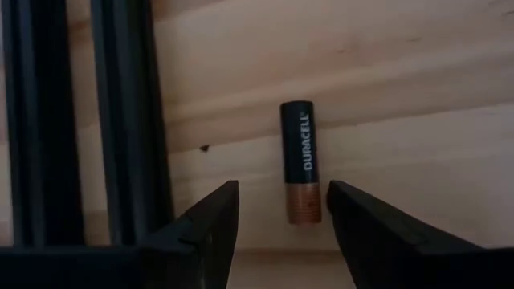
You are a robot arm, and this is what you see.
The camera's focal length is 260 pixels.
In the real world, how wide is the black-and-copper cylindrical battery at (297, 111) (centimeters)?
1.3
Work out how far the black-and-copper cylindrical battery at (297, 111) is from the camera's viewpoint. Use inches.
4.2
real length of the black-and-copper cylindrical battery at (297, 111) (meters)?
0.050
